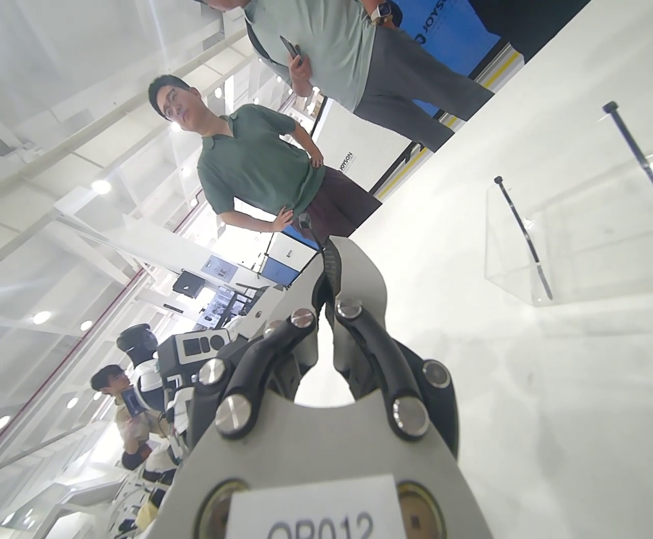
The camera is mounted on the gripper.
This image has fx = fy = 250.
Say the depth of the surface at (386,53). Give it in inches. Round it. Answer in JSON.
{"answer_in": 33}
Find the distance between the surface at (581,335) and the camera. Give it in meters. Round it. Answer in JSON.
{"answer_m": 0.13}
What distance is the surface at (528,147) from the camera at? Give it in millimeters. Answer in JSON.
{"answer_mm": 237}
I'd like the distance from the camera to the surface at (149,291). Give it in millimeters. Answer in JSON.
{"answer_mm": 4130}
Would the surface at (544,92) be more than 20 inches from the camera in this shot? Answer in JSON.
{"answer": false}
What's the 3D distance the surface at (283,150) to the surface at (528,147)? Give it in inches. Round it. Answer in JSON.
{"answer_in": 38}
